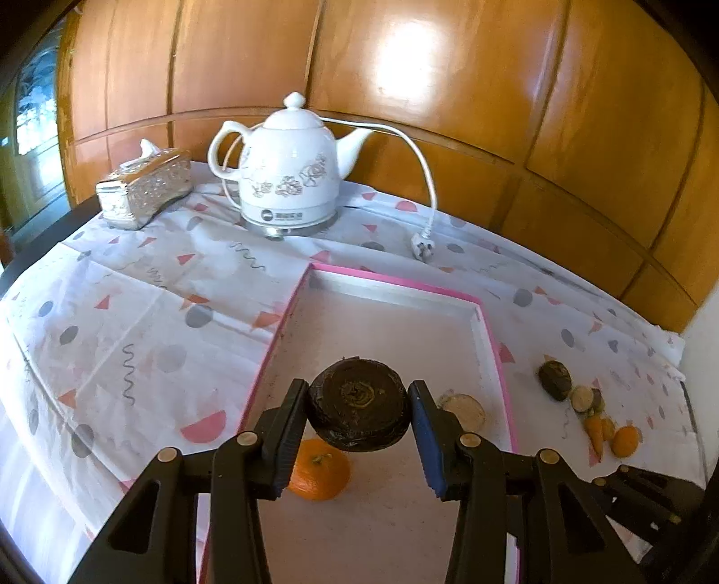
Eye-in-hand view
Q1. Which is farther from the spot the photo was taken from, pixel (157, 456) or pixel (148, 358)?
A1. Pixel (148, 358), it's more distant.

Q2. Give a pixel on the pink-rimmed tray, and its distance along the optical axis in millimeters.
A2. (502, 397), 193 mm

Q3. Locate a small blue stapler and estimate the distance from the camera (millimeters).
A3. This photo doesn't show any small blue stapler.

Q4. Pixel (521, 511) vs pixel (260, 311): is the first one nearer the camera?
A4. yes

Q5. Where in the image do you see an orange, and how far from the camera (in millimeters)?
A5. (318, 470), 130 mm

